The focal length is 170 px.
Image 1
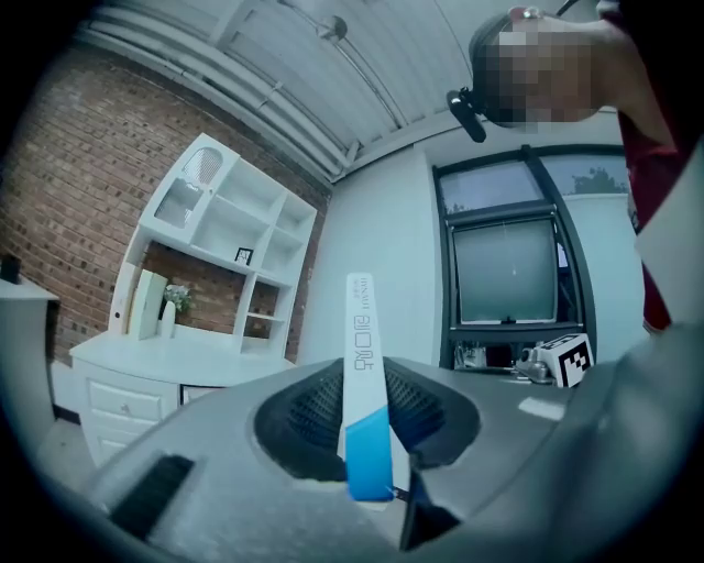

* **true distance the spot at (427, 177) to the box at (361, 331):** 1.385 m
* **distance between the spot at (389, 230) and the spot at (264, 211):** 0.997 m
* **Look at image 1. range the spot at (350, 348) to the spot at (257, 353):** 1.127 m
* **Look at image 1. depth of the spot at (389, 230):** 1.194 m
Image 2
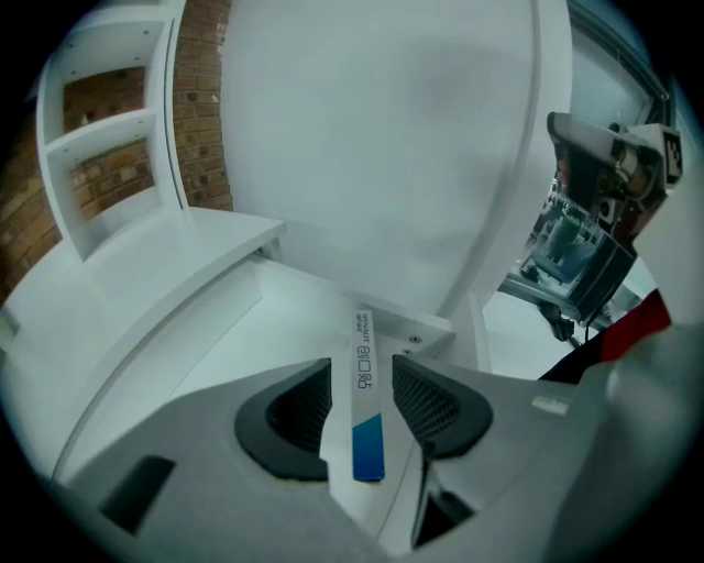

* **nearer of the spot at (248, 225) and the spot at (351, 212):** the spot at (248, 225)
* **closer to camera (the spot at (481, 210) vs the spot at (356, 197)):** the spot at (481, 210)
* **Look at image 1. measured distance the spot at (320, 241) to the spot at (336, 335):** 0.986 m
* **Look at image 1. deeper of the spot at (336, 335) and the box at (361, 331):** the spot at (336, 335)
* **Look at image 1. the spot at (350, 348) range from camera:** 0.098 m
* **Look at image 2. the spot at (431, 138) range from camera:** 0.306 m
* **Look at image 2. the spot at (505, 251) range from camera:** 0.366 m
